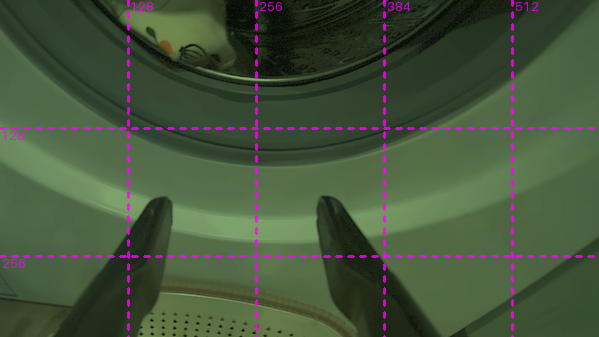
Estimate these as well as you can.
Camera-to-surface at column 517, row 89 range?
about 23.0 centimeters

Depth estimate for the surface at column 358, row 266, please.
about 8.7 centimeters

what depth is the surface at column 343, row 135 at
about 25.5 centimeters

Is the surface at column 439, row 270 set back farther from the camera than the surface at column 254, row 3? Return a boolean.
true

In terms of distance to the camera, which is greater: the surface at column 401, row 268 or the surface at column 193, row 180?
the surface at column 401, row 268

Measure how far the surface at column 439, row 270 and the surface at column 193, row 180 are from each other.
about 22.7 centimeters

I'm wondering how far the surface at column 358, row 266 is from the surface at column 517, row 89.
about 19.4 centimeters

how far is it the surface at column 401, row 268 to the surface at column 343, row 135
about 15.5 centimeters

